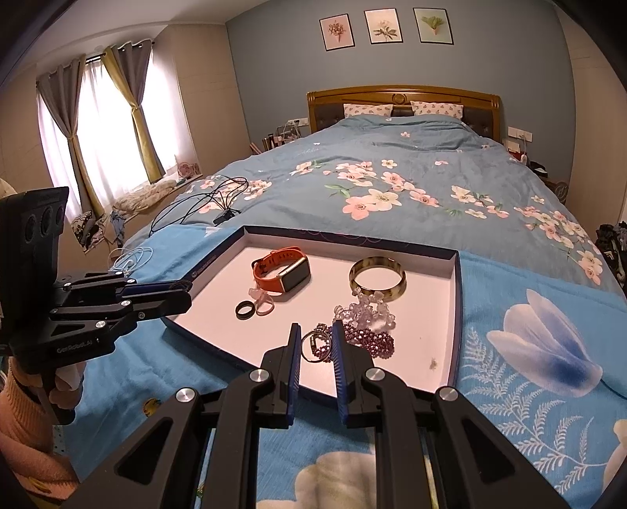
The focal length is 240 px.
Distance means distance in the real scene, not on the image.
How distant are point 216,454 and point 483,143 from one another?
6.027 feet

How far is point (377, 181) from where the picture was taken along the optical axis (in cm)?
63.9

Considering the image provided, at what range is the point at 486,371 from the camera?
15.1cm

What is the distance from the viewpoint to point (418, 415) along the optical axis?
6.5cm

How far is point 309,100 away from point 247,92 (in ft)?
2.92

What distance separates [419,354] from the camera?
182 mm

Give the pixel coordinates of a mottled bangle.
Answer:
[377, 278]

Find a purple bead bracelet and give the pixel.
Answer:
(372, 340)

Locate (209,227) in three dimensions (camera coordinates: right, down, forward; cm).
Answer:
(-20.9, -8.6, 44.1)

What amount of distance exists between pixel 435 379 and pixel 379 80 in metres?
2.36

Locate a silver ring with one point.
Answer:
[315,343]

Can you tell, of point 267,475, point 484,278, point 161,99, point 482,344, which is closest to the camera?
point 267,475

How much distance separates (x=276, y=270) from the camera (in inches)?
11.85

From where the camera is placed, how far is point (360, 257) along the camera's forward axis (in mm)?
287

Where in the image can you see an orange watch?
(280, 269)

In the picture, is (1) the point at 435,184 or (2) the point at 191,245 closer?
(2) the point at 191,245

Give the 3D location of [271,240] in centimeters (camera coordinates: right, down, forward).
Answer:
(-6.2, -4.3, 34.1)

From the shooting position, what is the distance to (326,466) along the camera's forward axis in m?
0.12

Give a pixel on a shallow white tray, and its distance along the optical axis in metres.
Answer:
(458,313), 0.177 metres

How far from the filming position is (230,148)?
2435mm

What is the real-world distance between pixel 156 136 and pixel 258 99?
1.23 m

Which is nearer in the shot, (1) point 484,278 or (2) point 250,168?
(1) point 484,278
